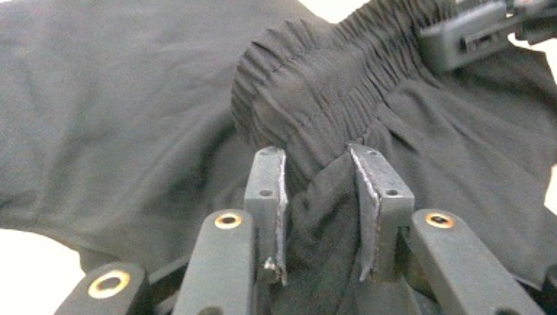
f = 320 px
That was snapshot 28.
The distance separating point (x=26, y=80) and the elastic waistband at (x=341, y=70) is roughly 0.204 metres.
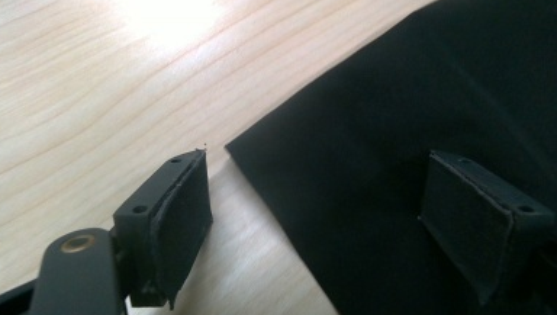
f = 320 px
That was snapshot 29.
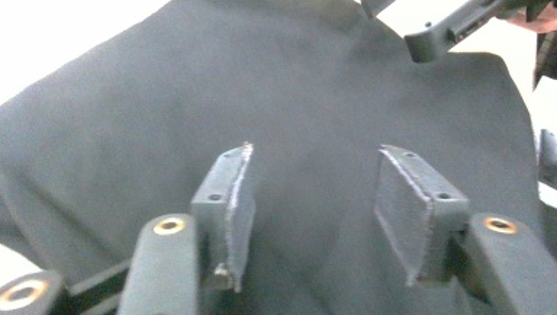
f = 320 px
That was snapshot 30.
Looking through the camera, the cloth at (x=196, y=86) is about 0.223 metres away.
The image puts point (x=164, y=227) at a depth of 0.070 metres.
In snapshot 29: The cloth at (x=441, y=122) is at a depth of 0.137 metres.
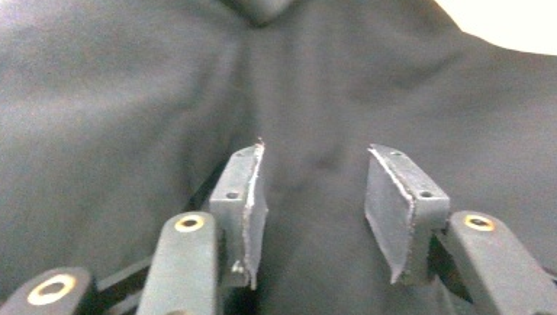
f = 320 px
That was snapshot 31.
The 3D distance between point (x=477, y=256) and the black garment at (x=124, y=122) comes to 0.140 metres.
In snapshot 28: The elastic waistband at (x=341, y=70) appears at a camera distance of 0.159 metres.
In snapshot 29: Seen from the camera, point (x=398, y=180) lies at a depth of 0.115 metres.
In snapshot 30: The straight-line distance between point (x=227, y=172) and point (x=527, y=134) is 0.270 metres.
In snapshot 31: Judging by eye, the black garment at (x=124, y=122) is 0.142 metres from the camera.
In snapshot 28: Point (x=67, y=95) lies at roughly 0.207 metres from the camera.
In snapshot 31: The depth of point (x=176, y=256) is 0.061 metres.
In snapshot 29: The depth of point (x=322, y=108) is 0.127 metres.
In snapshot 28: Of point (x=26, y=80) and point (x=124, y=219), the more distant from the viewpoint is point (x=26, y=80).
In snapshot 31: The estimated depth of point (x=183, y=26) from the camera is 0.183 metres.
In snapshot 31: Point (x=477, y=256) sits 0.060 metres from the camera.
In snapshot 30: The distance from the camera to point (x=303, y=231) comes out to 0.187 metres.
